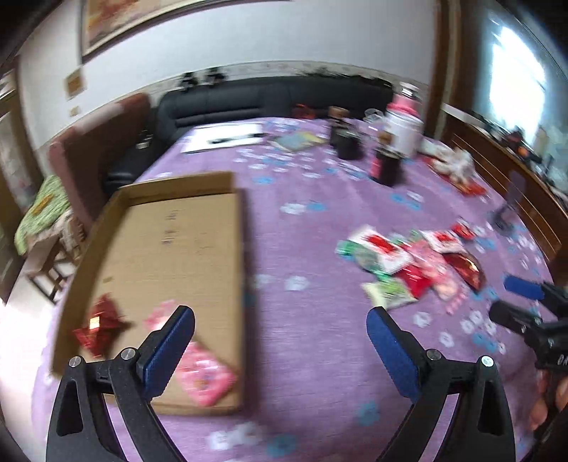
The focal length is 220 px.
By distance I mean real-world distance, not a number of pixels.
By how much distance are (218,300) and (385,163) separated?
32.6cm

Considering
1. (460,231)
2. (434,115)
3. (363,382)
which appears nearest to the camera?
(363,382)

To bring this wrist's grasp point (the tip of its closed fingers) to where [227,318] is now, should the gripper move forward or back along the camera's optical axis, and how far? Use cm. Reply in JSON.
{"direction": "forward", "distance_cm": 5.9}

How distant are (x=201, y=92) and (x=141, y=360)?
5.265ft

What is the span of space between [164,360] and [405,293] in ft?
0.706

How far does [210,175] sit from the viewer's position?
0.301 metres

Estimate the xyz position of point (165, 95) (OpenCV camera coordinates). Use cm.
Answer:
(-84.6, -109.6, 115.1)

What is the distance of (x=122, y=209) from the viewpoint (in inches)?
11.21

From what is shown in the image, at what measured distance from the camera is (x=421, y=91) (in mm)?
1197

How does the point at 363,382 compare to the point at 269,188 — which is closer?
the point at 363,382

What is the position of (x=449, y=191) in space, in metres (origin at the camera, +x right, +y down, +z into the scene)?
(0.336, -0.107, 0.327)

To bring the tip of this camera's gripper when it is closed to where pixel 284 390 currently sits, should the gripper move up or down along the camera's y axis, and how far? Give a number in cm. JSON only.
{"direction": "down", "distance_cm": 8.2}

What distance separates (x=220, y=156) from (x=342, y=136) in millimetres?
258

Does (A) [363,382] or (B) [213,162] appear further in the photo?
(B) [213,162]

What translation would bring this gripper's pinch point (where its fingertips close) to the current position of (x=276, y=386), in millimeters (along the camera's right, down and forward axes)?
(-4, 79, 20)

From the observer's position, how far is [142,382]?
0.178 feet

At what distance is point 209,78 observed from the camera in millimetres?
1124

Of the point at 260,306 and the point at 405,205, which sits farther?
the point at 405,205

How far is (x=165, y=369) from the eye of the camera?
70 mm

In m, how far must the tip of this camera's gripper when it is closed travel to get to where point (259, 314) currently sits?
0.076

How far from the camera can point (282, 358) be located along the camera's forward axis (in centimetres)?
16.8

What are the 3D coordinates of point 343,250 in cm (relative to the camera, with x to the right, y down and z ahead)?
(7.3, 0.6, 24.6)

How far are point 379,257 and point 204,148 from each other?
0.451 m

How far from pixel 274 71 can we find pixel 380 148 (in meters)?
1.432

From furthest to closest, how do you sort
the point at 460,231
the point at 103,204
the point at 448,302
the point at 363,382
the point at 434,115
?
1. the point at 434,115
2. the point at 103,204
3. the point at 460,231
4. the point at 448,302
5. the point at 363,382

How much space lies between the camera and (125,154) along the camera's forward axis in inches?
42.62

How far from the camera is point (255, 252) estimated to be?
24.9 centimetres
